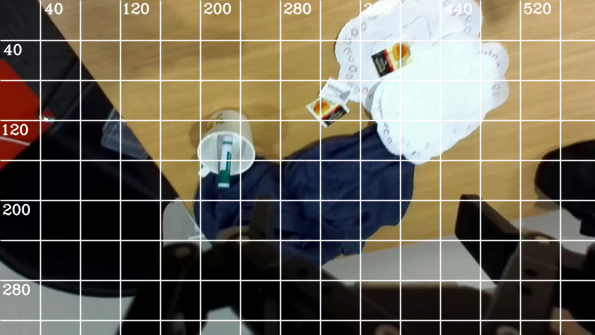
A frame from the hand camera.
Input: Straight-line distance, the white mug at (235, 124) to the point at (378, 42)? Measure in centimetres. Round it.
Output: 27
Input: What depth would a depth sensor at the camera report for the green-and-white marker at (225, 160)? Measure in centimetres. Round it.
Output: 59
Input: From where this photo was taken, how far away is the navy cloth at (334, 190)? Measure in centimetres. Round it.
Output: 69
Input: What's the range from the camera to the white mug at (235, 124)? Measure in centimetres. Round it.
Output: 58
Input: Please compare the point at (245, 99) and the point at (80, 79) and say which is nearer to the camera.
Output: point at (245, 99)
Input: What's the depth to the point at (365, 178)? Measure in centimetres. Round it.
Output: 70
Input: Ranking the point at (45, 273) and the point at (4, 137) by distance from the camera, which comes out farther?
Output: point at (4, 137)
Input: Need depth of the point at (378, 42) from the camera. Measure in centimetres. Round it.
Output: 56
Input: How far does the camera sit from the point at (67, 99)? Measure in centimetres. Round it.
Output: 107
